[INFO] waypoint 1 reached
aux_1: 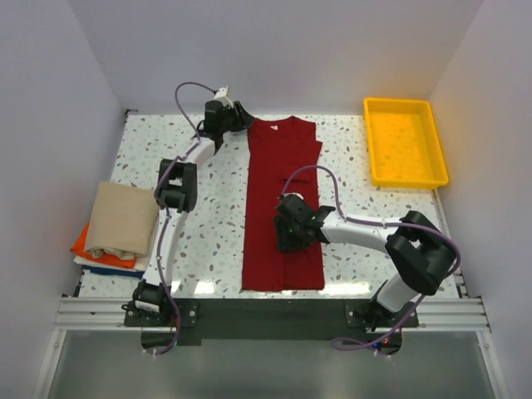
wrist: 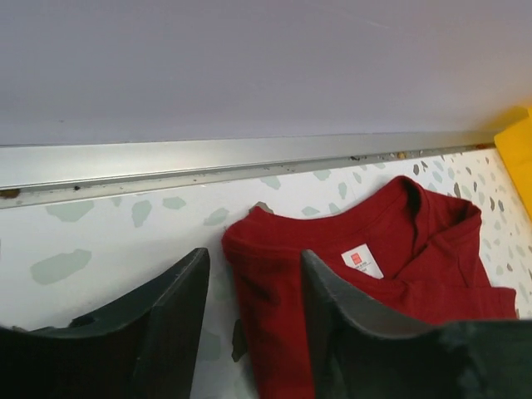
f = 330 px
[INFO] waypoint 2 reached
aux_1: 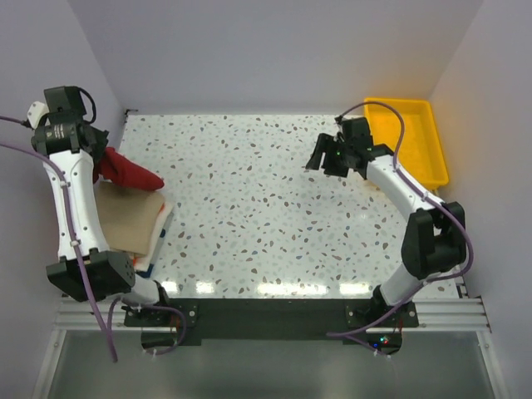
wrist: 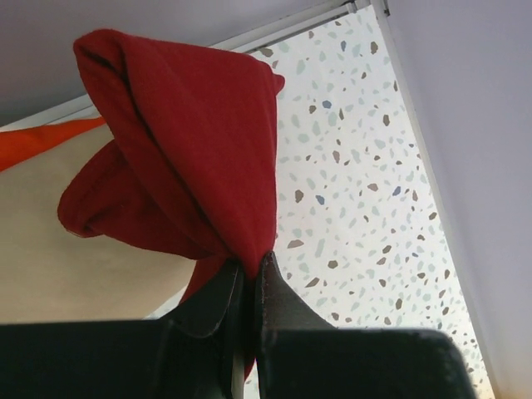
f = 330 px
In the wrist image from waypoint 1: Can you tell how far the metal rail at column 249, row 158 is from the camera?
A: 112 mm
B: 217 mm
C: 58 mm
B
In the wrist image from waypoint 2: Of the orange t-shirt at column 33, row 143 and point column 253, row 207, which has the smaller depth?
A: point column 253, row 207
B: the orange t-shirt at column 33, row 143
A
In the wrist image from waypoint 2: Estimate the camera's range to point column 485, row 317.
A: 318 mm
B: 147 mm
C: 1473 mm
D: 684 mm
D
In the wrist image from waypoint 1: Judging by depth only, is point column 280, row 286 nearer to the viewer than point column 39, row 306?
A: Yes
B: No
B
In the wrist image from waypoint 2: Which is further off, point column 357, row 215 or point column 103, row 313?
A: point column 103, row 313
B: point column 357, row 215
B
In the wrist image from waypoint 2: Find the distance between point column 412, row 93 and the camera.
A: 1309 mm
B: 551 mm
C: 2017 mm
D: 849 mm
B
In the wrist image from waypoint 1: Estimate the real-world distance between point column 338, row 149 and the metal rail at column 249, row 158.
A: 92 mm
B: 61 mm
A
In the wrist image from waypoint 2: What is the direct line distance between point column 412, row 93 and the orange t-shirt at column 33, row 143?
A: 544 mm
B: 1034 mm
A
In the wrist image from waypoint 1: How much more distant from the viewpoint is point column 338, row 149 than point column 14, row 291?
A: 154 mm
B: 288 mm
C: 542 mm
A
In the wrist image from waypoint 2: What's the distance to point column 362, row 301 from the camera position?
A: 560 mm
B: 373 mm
A
